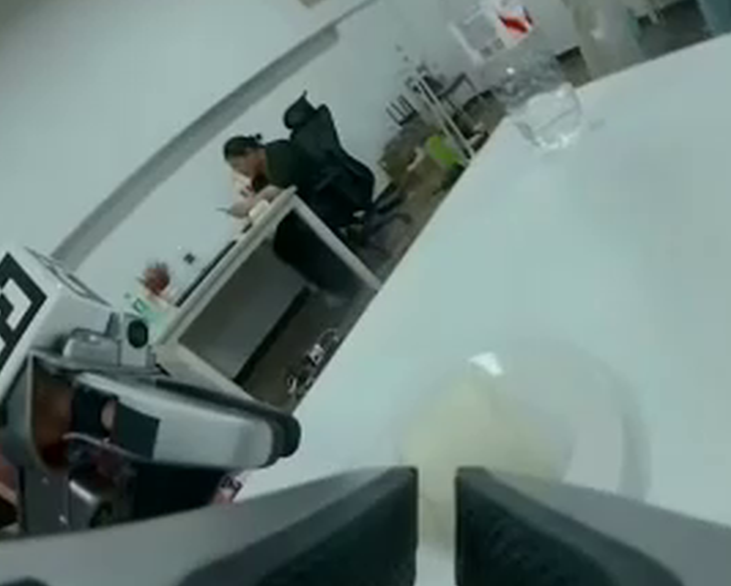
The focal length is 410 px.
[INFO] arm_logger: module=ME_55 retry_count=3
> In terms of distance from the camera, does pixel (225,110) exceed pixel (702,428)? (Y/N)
Y
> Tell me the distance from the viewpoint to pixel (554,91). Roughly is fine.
1 ft
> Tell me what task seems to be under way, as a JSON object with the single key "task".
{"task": "reaching with a gripper toward a pale yellow item on a white table, possibly to pick it up"}
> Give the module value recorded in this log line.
The module value is ME_55.
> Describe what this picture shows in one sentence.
A tilted view over dark gripper jaws shows a white table with a clear, rounded item holding something pale yellow, another gripper-like device at the left, and a person seated at a desk in the background.
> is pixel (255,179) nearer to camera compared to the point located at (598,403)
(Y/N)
N
